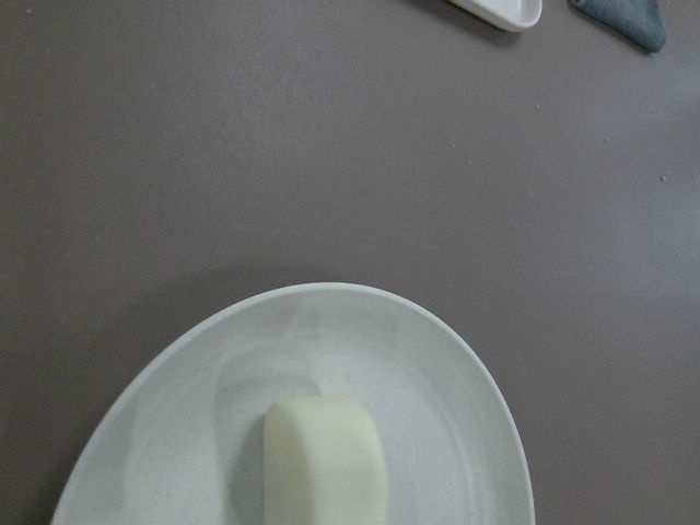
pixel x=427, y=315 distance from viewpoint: 22.3 centimeters
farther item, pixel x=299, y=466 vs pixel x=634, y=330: pixel x=634, y=330
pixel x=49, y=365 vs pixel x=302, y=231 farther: pixel x=302, y=231
